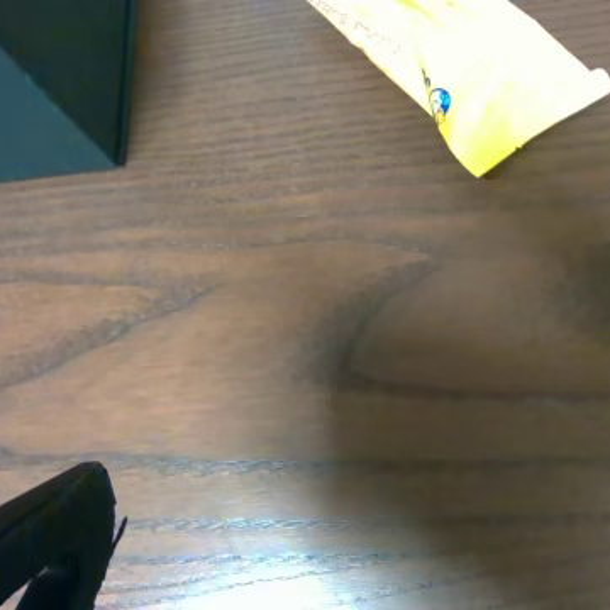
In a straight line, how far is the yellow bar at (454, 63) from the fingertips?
6.1 inches
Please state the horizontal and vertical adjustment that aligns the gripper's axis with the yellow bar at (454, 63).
1.1 inches right and 2.7 inches up
